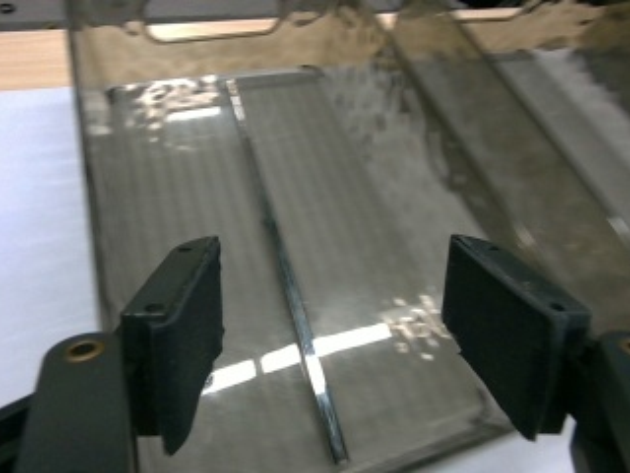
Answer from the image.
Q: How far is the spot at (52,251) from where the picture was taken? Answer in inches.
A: 8.2
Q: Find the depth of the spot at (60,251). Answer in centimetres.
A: 20.9
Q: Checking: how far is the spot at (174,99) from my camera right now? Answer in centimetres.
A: 27.6
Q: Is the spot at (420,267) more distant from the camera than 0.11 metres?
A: yep
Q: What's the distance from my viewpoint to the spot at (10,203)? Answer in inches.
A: 8.6
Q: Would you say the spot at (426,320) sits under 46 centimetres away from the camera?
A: yep
